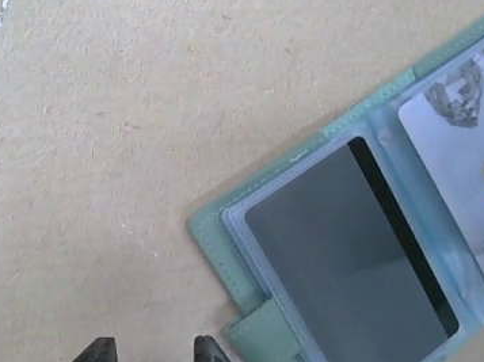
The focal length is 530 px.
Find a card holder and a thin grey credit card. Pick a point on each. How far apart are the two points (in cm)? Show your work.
Card holder: at (265, 334), depth ≈ 18.7 cm
Thin grey credit card: at (334, 236), depth ≈ 18.5 cm
Difference in the image plane ≈ 4.2 cm
Depth difference = 18.7 - 18.5 = 0.2 cm
Straight-line distance = √(difference in the image plane² + depth difference²) = √(4.2² + 0.2²) = 4.2 cm
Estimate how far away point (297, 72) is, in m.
0.187
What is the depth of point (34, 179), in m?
0.175
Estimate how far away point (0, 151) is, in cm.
17.2
